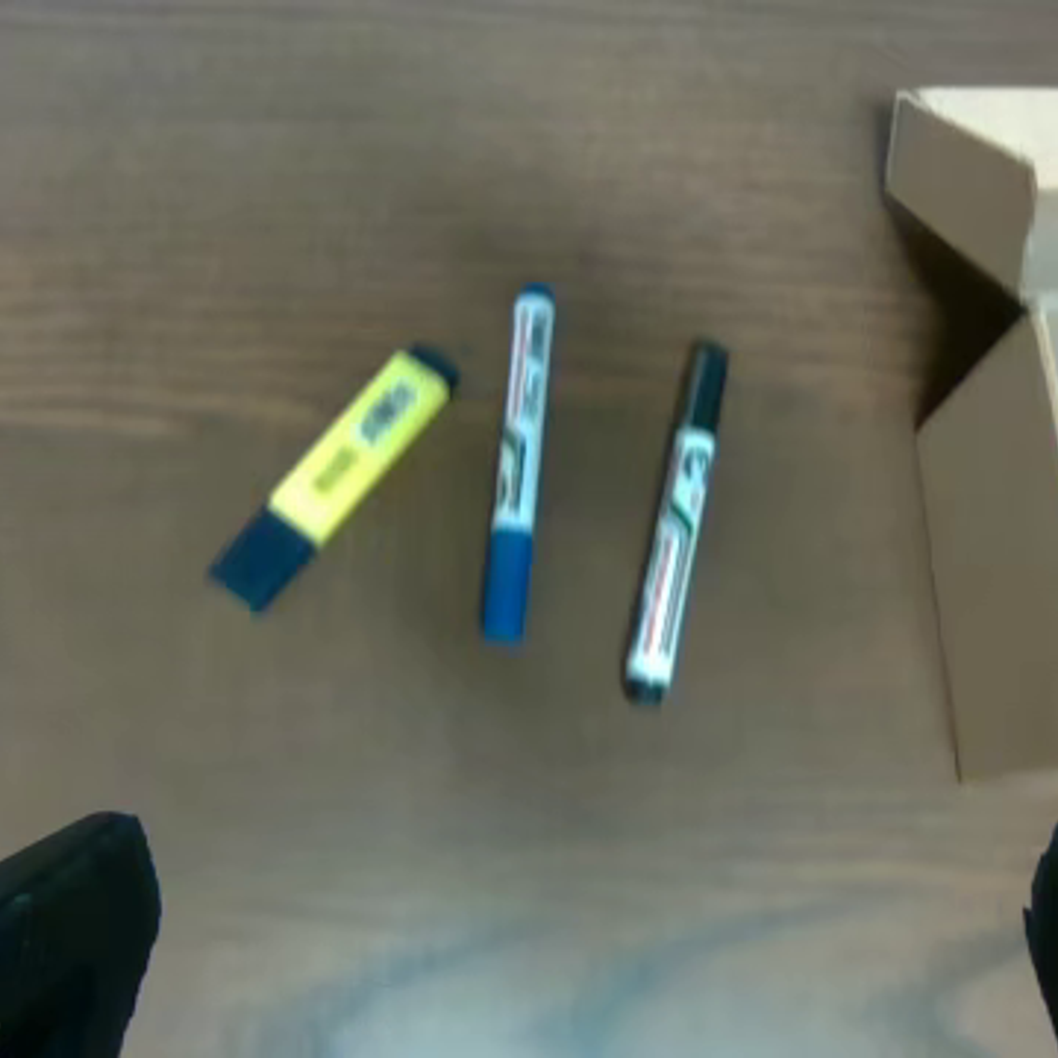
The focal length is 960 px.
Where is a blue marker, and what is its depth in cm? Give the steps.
Pixel: (524, 415)
Opposite edges: (500, 642), (539, 285)
Apparent size = sqrt((539 - 500)^2 + (642 - 285)^2) = 359 px
Physical size: about 13.8 cm
Depth = focal length * physical size / apparent size = 960 * 13.8 / 359 = 36.9 cm
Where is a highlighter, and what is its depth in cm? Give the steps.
Pixel: (407, 395)
Opposite edges: (234, 592), (440, 354)
Apparent size = sqrt((440 - 234)^2 + (592 - 354)^2) = 315 px
Physical size: about 11.5 cm
Depth = focal length * physical size / apparent size = 960 * 11.5 / 315 = 35.0 cm
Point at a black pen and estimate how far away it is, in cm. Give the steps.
Pixel: (700, 401)
Opposite edges: (642, 704), (714, 344)
Apparent size = sqrt((714 - 642)^2 + (704 - 344)^2) = 367 px
Physical size: about 13.9 cm
Depth = focal length * physical size / apparent size = 960 * 13.9 / 367 = 36.4 cm
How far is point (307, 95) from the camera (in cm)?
41.0
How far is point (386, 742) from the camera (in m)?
0.33
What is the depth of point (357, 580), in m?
0.35
